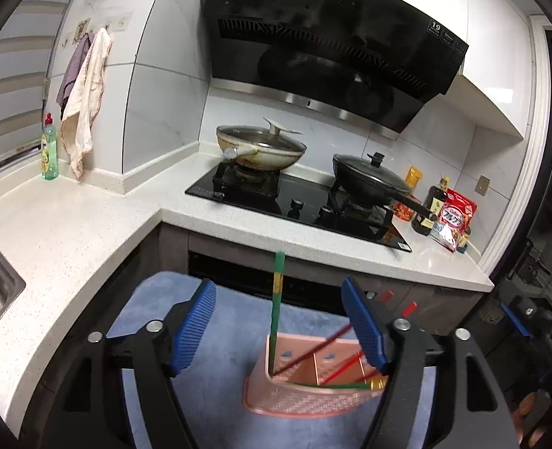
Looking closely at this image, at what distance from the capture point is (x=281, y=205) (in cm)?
70.6

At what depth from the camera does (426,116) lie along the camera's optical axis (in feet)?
2.807

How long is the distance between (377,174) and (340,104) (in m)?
0.378

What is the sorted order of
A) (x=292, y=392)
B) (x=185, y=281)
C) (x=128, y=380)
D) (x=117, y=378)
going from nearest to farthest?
(x=117, y=378), (x=292, y=392), (x=128, y=380), (x=185, y=281)

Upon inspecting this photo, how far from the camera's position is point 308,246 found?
55.2cm

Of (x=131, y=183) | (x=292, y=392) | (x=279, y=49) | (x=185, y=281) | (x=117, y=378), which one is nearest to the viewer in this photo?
(x=117, y=378)

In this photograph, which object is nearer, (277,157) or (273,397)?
(273,397)

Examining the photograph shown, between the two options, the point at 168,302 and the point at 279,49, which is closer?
the point at 168,302

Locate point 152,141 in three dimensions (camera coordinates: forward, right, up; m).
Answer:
(0.599, -0.392, 0.261)

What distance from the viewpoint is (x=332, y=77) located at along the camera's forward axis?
28.39 inches

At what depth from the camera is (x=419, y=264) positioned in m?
0.617

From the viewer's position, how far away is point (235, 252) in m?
0.580

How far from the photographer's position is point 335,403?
205 mm

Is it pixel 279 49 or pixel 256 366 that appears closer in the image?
pixel 256 366

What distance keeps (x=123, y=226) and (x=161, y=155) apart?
1.257 ft

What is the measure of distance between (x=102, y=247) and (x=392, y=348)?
47.0 centimetres

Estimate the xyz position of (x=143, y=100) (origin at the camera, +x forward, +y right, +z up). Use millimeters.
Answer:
(468, -365, 337)

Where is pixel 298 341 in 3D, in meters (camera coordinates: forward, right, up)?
(0.227, 0.025, -0.131)

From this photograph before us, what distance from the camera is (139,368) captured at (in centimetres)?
5.1

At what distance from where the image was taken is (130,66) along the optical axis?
0.358 meters

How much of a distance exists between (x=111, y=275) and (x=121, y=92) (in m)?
0.435

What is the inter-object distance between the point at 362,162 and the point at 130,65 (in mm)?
772

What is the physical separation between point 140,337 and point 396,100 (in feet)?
3.324
